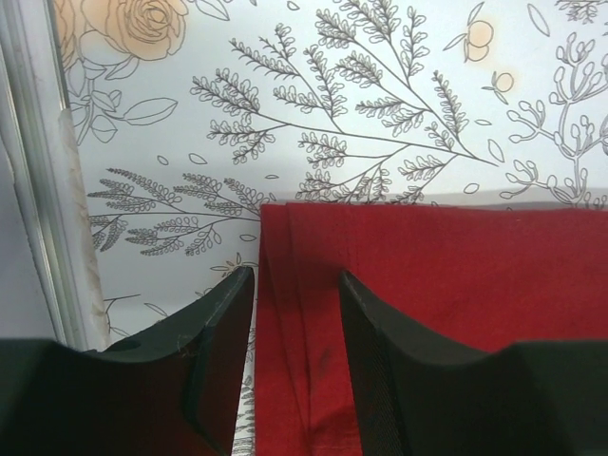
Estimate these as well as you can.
Is the spot at pixel [138, 401] in front of the spot at pixel [427, 227], as seen from the camera? (Y/N)
Y
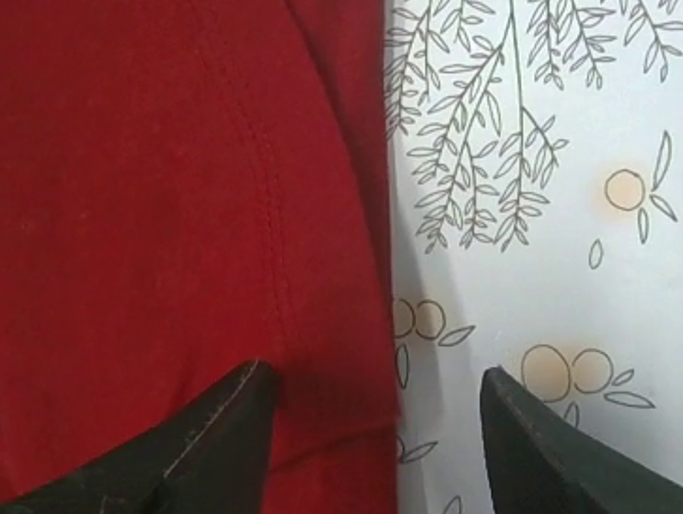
Is the spot at pixel [228, 147] in front of the spot at pixel [550, 494], as seen from the camera? (Y/N)
N
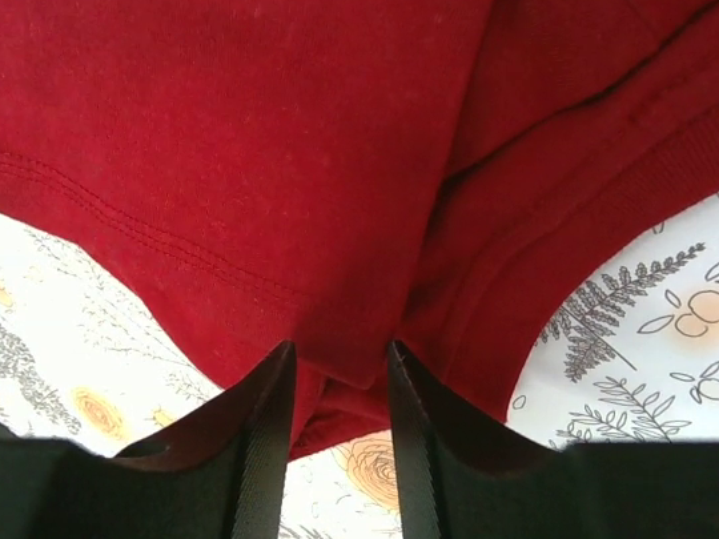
Is the spot at pixel [200, 270] in front of the spot at pixel [67, 334], as seen from the camera? (Y/N)
Y
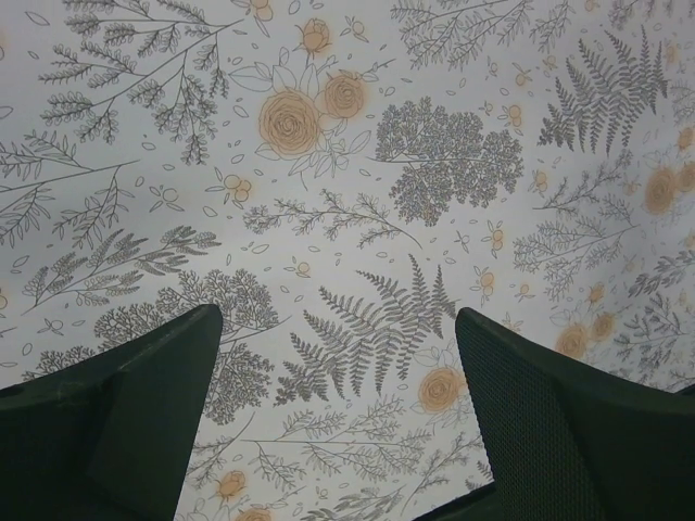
Is the spot at pixel [344, 177] in front of the spot at pixel [100, 175], as seen from the camera? (Y/N)
N
